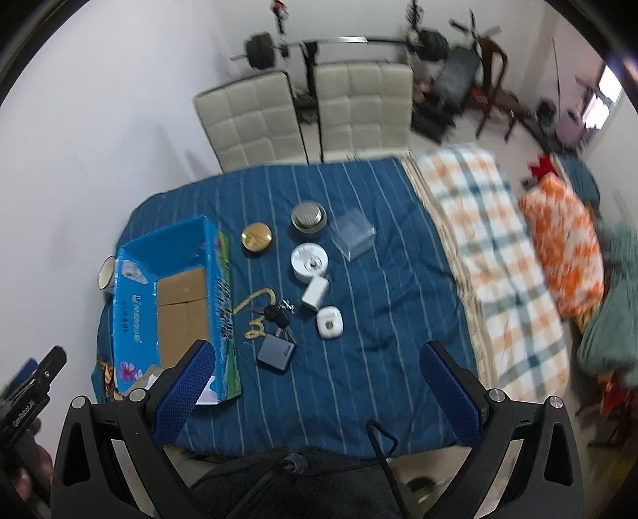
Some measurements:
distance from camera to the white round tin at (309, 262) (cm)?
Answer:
47.0cm
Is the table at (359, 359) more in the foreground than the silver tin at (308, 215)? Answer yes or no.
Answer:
yes
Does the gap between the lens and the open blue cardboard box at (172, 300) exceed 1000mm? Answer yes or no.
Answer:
no
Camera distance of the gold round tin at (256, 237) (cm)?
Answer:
52.4cm
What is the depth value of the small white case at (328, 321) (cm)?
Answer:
44.5cm
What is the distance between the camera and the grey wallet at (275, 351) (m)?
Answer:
0.425m
